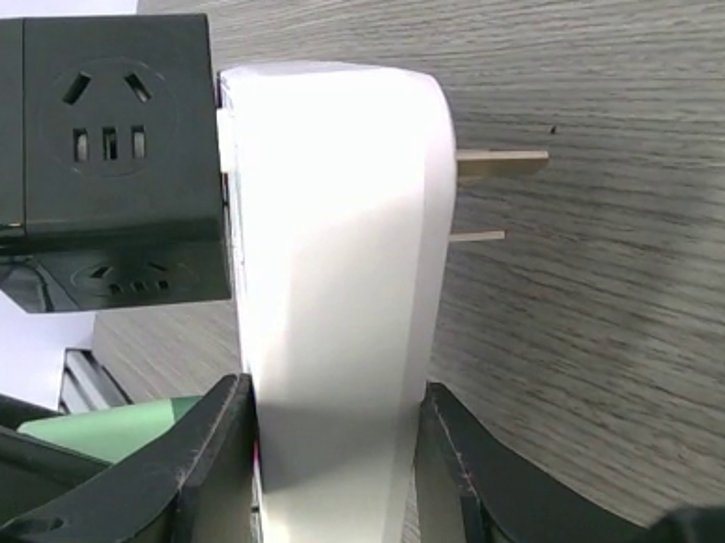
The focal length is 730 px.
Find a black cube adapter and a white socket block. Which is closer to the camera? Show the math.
Black cube adapter: at (90, 198), depth ≈ 13.3 cm
White socket block: at (339, 152), depth ≈ 10.5 cm
Depths: 10.5 < 13.3
Closer: white socket block
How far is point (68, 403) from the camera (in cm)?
56.2
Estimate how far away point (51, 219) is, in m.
0.133
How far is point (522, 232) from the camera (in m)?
0.189
